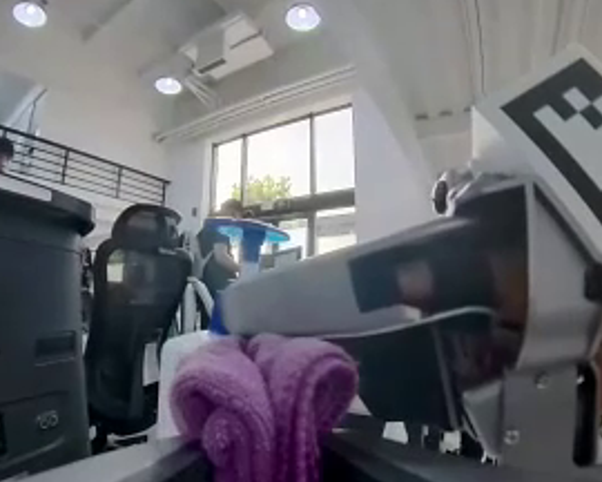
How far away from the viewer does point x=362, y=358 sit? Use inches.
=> 6.2in
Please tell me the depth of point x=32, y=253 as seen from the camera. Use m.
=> 0.539m
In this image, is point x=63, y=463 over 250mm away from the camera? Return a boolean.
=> True
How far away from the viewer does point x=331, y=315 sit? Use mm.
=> 118mm
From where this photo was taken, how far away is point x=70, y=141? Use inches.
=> 191.3in
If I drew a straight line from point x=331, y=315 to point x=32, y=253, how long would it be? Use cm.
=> 67.8cm
